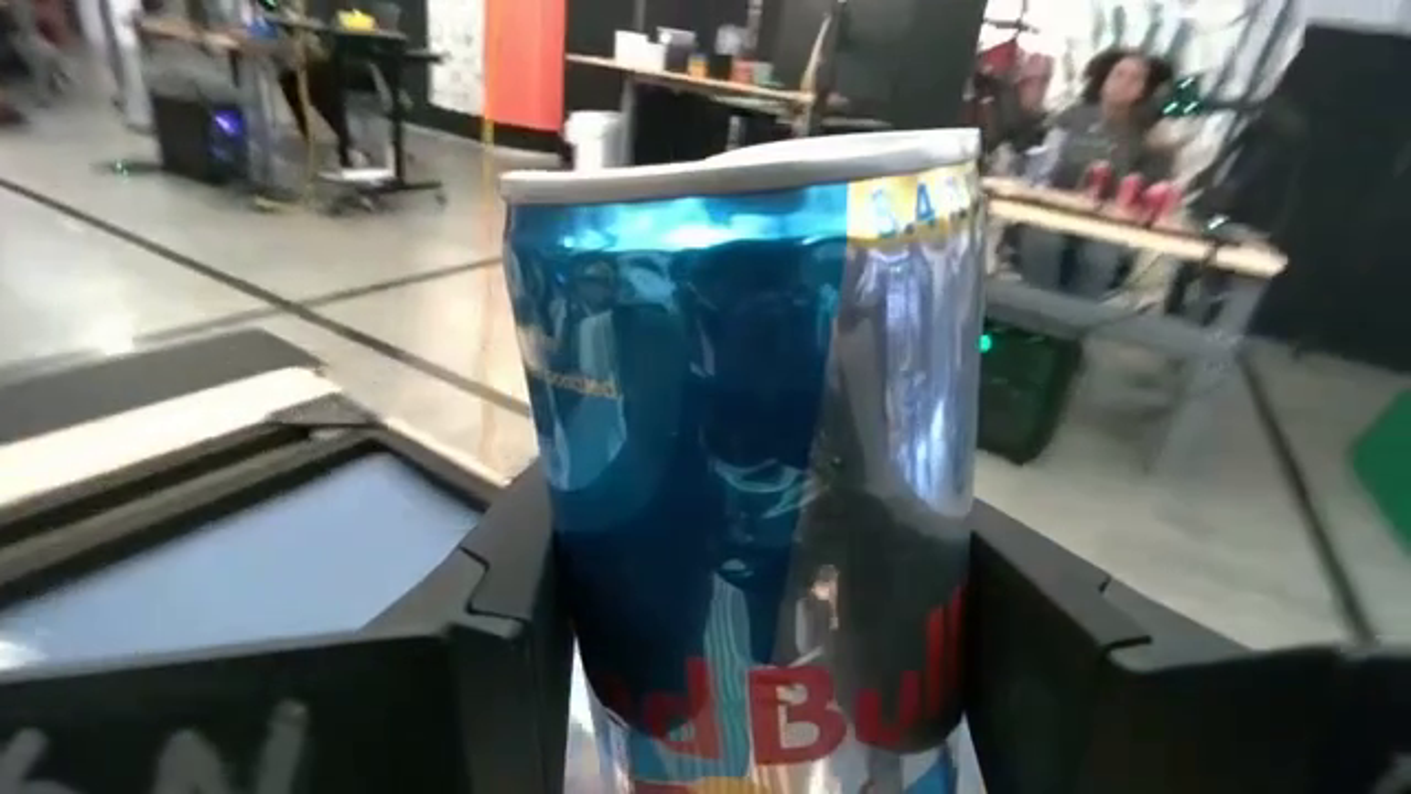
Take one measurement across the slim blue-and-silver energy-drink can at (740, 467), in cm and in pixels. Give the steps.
Actual span ≈ 4.7 cm
Edge pixels: (544, 473), (972, 461)
Apparent span = √((972 − 544)² + (473 − 461)²) = 428 px
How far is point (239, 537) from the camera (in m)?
0.467
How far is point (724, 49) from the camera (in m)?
3.580
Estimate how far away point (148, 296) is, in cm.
253.0
